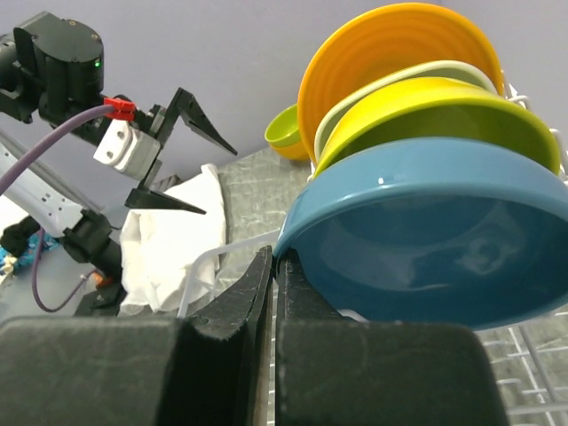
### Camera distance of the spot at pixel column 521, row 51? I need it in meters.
0.414 m

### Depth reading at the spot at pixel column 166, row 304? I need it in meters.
0.543 m

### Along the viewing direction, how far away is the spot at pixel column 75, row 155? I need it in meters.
0.903 m

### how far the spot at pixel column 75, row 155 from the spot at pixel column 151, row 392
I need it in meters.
1.044 m

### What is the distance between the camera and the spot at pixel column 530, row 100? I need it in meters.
0.416 m

